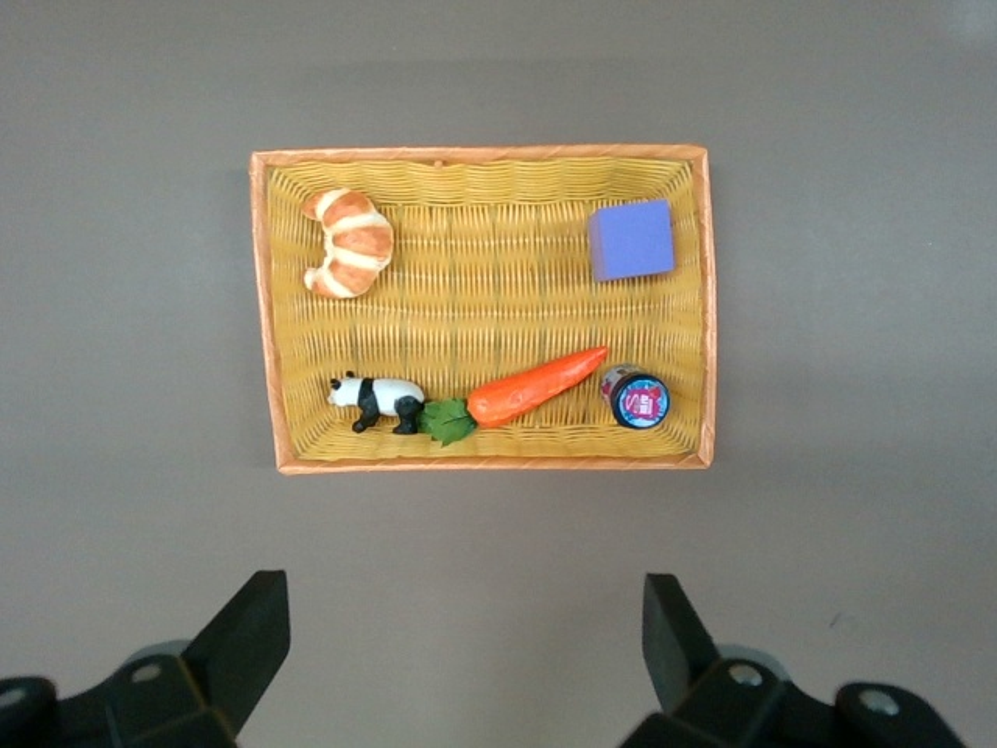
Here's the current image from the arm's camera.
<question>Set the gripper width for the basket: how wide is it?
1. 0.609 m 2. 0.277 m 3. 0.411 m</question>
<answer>2</answer>
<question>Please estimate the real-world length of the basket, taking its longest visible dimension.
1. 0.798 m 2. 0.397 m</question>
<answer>2</answer>
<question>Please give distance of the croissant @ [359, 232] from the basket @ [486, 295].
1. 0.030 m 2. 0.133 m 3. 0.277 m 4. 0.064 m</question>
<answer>2</answer>
